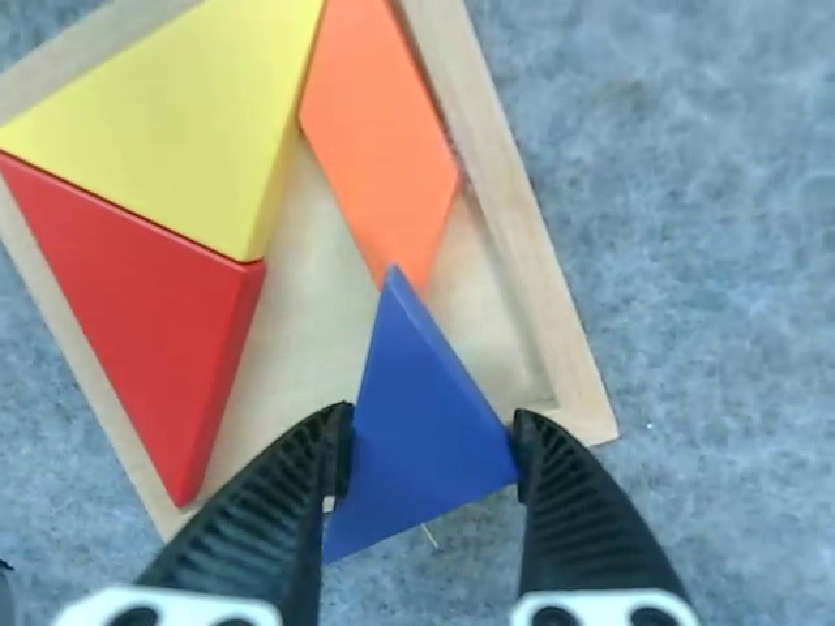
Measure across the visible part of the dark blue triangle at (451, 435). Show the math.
True size ≈ 3.1 cm
Edges: (355, 413), (510, 449)
Size in the image = √((510 - 355)² + (449 - 413)²) = 159 px
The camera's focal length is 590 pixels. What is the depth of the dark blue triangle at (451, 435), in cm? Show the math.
Distance from the camera = focal length × true size / size in the image = 590 × 3.1 / 159 = 11.5 cm
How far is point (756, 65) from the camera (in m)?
0.10
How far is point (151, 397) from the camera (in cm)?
14.1
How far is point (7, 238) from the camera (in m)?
0.14
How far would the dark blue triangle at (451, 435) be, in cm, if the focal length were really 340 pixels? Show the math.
Distance from the camera = focal length × true size / size in the image = 340 × 3.1 / 159 = 6.6 cm
